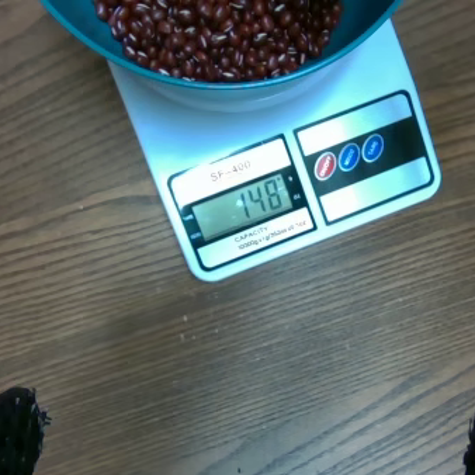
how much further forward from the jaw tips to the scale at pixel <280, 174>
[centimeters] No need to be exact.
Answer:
Looks like 17 cm.
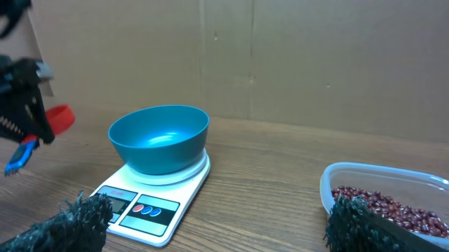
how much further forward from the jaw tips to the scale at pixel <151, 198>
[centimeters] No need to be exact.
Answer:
Looks like 19 cm.
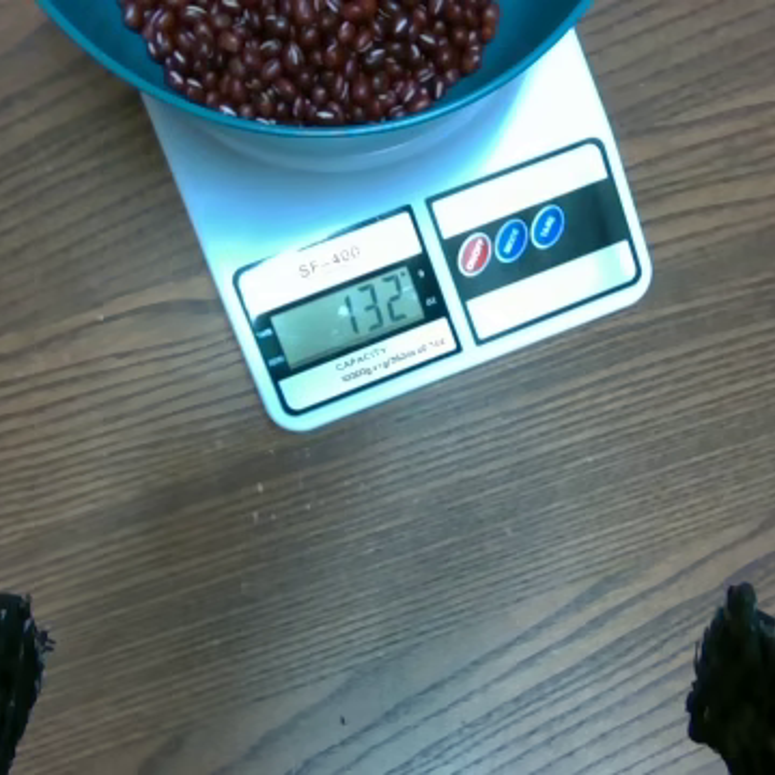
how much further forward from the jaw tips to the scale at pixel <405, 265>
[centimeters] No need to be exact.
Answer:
Looks like 17 cm.
